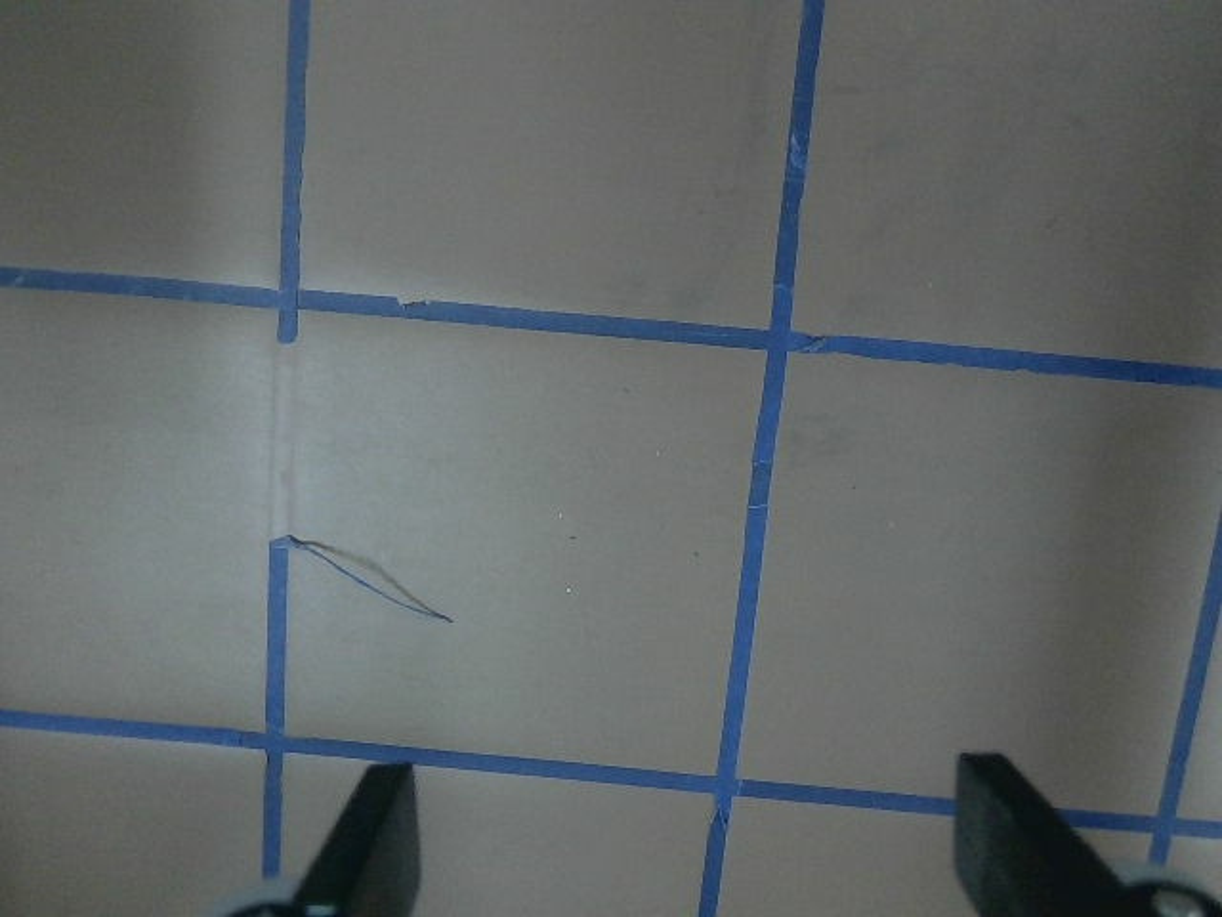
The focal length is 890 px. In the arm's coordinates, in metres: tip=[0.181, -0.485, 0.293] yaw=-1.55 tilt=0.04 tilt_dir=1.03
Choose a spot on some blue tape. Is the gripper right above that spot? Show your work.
Blue tape: at (1177, 768)
Where the gripper would land: (659, 518)
Error right in the picture ≈ 0.274 m
Error up in the picture ≈ -0.144 m
Picture right, in the arm's axes = (cos(yaw), sin(yaw)) = (cos(-1.55), sin(-1.55)) = (0.021, -1.000)
Picture up, in the arm's axes = (-sin(yaw), cos(yaw)) = (1.000, 0.021)
Move = error right × picture right + error up × picture up = 0.274 × (0.021, -1.000) + (-0.144) × (1.000, 0.021) = (-0.138, -0.277) m
Target = tip + move = (0.181, -0.485) + (-0.138, -0.277) = (0.043, -0.762) m
Distance to move = √((-0.138)² + (-0.277)²) = 0.309 m
Lined up (within 0.02 m)? 0.309 ≥ 0.02, so no
